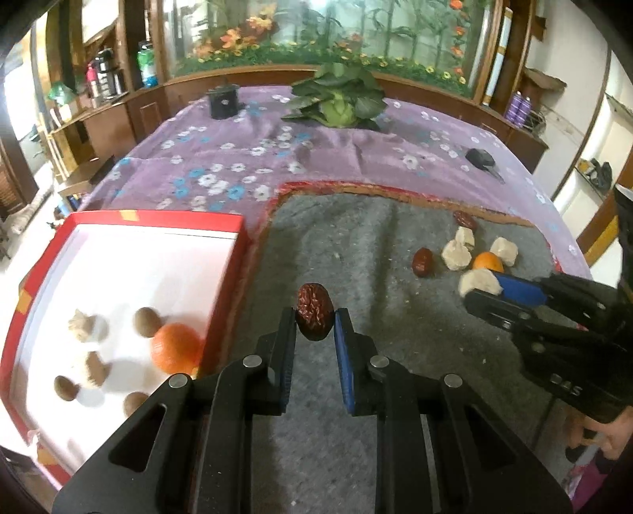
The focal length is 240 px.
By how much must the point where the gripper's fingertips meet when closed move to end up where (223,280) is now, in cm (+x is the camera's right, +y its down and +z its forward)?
(-5.9, -2.0, 2.1)

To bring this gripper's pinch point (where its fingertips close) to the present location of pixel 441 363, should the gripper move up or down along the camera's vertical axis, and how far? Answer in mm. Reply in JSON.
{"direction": "down", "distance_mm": 42}

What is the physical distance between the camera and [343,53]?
0.92m

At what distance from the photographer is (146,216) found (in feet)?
0.65

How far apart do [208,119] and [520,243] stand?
575 mm

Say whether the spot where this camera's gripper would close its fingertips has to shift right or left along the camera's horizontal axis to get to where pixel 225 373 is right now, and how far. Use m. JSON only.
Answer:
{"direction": "left", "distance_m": 0.029}

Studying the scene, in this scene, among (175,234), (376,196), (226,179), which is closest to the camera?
(175,234)

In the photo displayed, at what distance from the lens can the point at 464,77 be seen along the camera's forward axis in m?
0.91

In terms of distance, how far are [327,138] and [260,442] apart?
0.38m

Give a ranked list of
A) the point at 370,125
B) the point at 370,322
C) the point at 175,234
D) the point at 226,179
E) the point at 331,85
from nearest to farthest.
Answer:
the point at 370,322
the point at 175,234
the point at 226,179
the point at 331,85
the point at 370,125

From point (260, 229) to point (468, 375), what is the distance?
21.1cm

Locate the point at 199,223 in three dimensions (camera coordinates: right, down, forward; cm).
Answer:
(-10.2, -3.1, 20.0)

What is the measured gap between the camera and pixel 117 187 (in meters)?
0.26

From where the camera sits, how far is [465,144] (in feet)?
1.38

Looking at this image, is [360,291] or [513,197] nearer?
[360,291]

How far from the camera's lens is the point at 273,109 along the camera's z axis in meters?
0.43

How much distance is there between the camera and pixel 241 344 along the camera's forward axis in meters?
0.15

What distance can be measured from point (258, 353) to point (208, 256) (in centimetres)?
13.3

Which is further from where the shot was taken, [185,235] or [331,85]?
[331,85]

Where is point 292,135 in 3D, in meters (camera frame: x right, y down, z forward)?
(-0.033, -0.194, 0.351)

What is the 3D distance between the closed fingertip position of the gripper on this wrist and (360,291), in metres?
0.06

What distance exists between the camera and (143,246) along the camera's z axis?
196 mm

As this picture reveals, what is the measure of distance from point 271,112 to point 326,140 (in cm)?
16.5

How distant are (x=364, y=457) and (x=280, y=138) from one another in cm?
39.1

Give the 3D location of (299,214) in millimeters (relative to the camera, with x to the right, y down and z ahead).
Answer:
(-13, -41, 225)

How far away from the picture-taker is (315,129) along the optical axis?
14.46 inches

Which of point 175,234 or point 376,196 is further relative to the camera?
point 376,196
